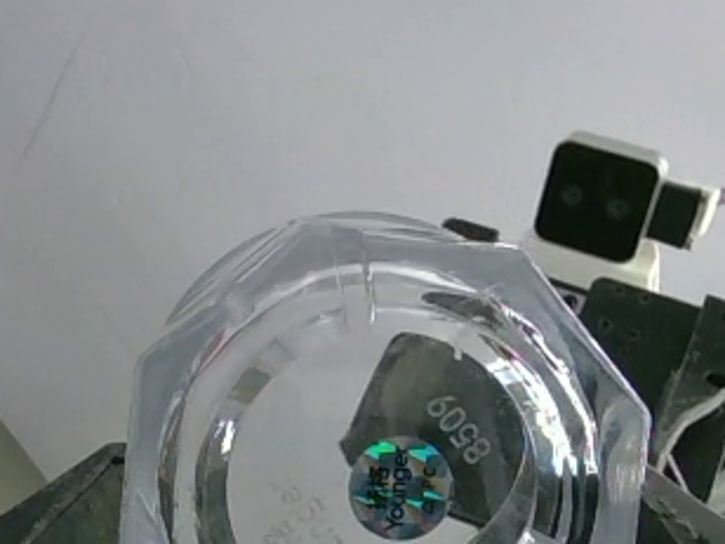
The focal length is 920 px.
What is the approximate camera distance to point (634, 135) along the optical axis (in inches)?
29.97

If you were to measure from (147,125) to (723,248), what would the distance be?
1.632ft

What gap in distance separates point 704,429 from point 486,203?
0.474 metres

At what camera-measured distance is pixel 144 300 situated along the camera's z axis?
0.746 meters

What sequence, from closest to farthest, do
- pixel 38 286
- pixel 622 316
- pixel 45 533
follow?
pixel 45 533, pixel 622 316, pixel 38 286

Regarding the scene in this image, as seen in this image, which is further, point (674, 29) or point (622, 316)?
point (674, 29)

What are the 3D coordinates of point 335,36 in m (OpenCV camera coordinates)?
(-0.021, -0.176, 0.706)

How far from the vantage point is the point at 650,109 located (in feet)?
2.484

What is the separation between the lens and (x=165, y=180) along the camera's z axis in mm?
721

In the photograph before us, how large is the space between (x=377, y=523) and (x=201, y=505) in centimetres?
2.1

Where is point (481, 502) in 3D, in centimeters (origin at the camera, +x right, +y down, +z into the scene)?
(1.4, 2.7, 10.7)

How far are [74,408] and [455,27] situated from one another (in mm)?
437

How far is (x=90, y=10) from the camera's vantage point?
2.212 feet

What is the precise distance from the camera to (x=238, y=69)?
2.306ft

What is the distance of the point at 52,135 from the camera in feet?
2.284

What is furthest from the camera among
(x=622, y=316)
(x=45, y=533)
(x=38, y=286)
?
(x=38, y=286)

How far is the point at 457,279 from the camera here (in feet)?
0.352

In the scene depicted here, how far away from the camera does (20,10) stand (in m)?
0.666

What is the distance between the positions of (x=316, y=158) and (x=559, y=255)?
392 mm

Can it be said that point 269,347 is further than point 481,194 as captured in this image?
No

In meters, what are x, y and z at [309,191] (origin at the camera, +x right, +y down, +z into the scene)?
(-0.043, -0.063, 0.741)

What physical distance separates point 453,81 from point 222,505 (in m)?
0.654

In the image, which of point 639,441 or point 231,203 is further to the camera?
point 231,203
